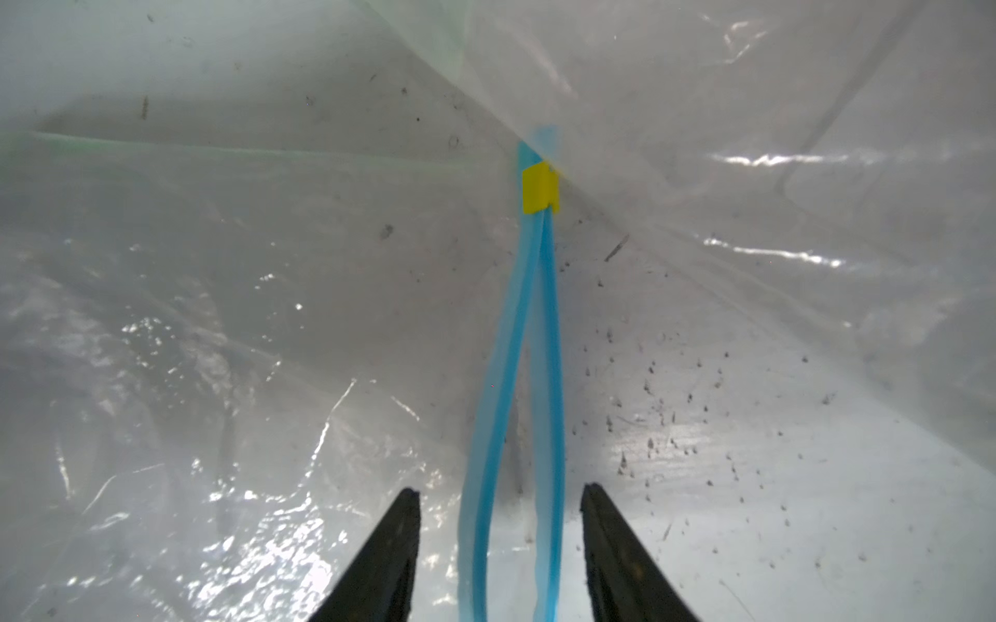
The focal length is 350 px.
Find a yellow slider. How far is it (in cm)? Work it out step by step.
Pixel: (538, 187)
Endpoints: (539, 162), (541, 210)
Span in pixels = √((541 − 539)² + (210 − 162)²) = 48 px
True span ≈ 1.5 cm
Depth = focal length × true span / span in pixels = 350 × 1.5 / 48 = 10.9 cm
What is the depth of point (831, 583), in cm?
11.7
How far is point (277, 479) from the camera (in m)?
0.14
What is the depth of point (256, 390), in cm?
13.7
